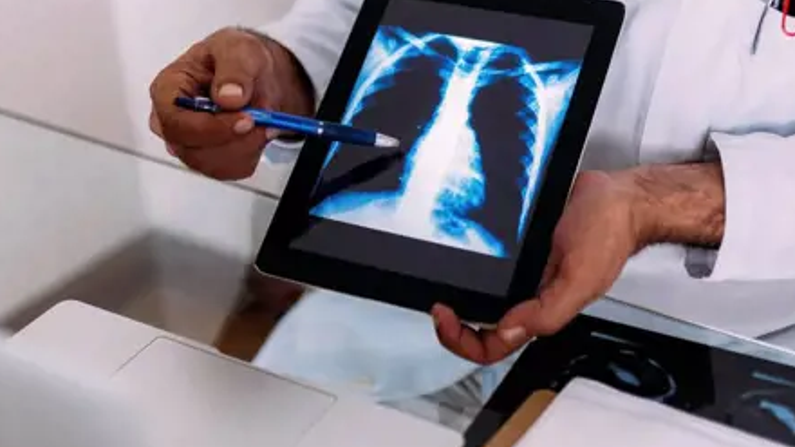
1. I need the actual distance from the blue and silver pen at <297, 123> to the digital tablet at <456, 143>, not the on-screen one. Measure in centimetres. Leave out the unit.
10.3
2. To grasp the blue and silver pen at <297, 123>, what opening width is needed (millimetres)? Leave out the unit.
9
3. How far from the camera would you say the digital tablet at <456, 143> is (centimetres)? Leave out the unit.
105.5
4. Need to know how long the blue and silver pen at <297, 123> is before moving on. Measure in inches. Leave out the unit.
5.6
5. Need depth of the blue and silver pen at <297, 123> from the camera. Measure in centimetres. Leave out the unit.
107.4
